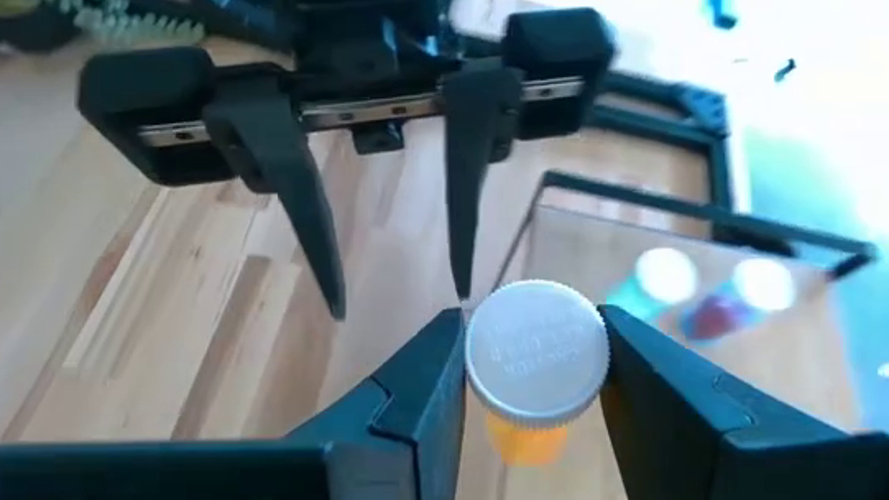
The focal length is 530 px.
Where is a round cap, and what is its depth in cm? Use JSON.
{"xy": [534, 344], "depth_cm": 9.4}
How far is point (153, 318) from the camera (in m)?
0.39
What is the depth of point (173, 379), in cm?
37.1
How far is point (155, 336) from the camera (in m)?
0.38
